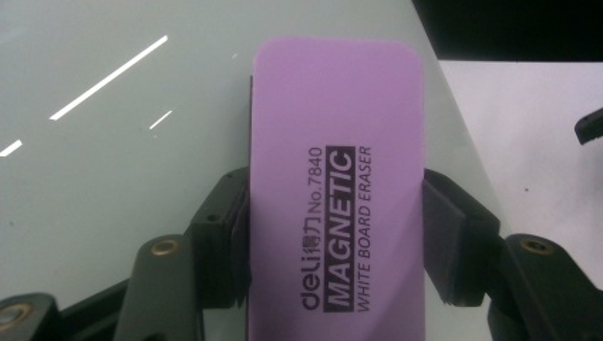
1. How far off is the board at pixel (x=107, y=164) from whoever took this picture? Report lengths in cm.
Estimated at 14.2 centimeters.
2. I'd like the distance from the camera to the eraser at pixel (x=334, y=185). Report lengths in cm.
About 8.8 centimeters from the camera.
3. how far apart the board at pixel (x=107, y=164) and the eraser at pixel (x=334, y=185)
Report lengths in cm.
roughly 11.3 centimeters
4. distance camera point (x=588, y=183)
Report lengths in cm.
28.7 centimeters, roughly.
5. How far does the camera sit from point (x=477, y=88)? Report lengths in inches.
Looks like 16.9 inches.
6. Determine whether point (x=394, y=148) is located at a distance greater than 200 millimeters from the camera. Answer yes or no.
no
